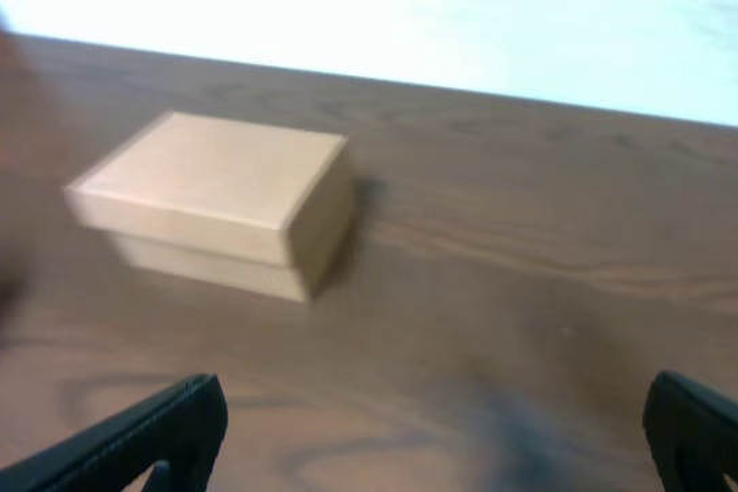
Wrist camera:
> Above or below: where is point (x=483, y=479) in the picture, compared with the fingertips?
below
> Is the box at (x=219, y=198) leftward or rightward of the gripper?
left
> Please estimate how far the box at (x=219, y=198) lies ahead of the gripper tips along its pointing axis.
27.3 cm
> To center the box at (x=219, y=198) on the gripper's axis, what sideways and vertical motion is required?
17.7 cm to the left; 4.6 cm down
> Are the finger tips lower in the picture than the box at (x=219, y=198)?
yes
